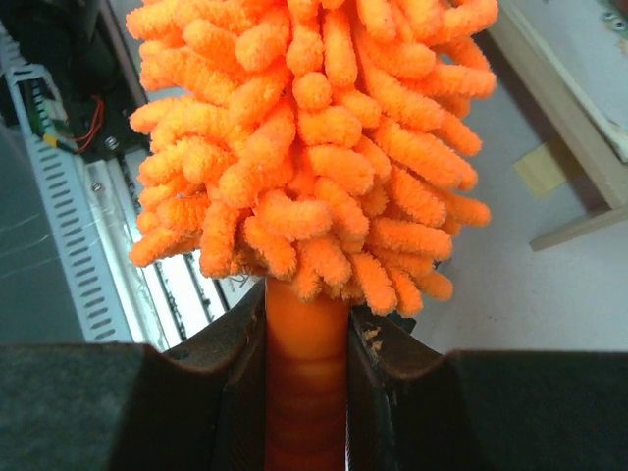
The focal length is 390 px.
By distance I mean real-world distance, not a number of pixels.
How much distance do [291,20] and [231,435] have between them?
0.09 metres

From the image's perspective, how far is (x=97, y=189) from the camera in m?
0.40

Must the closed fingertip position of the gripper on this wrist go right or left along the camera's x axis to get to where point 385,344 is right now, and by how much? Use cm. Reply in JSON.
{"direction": "right", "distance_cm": 1.8}

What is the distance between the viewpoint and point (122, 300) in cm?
37.5

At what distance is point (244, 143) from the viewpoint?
0.282 ft

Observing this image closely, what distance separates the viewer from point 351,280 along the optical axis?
0.10 meters

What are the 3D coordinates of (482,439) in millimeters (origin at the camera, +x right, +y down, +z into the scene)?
(15, 17, 33)

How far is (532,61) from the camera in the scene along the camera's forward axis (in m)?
0.34

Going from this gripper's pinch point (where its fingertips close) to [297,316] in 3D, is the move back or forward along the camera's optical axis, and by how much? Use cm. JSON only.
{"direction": "back", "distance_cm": 4.6}

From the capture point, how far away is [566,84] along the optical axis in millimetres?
319

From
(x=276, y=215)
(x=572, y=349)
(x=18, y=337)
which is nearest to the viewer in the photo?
(x=276, y=215)

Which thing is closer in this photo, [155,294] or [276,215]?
[276,215]

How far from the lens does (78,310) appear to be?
1.209 feet

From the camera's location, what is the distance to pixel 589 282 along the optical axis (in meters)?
0.42

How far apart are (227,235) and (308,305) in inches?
1.16

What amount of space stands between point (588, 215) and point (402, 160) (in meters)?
0.35

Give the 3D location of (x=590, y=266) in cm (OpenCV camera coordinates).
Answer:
(30.7, 3.0, 42.7)

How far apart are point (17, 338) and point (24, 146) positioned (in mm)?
198

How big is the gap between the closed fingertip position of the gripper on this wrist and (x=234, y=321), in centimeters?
5.2

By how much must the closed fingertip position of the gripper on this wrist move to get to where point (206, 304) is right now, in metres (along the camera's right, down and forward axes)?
(-0.104, 0.047, 0.234)

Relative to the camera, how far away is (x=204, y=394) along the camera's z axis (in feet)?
0.16

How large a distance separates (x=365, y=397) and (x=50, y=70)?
43.5 centimetres

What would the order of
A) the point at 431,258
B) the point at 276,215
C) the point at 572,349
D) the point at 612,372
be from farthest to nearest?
the point at 572,349, the point at 431,258, the point at 276,215, the point at 612,372

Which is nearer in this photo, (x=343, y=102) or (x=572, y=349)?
(x=343, y=102)

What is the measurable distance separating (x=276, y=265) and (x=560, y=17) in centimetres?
38.4

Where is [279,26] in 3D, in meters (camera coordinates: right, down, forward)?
(-0.007, -0.046, 0.083)

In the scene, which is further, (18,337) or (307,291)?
(18,337)
